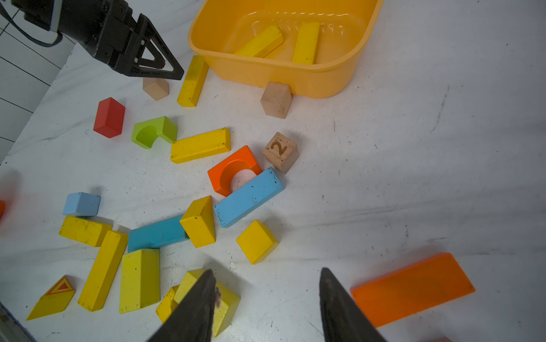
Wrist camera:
Q: Am I, at my fingertips, closer than 0.38 m to the yellow bar block at <139, 295>?
A: Yes
Q: How distant is the yellow cube at <256, 241> from the gripper fingertips, in m?
A: 0.103
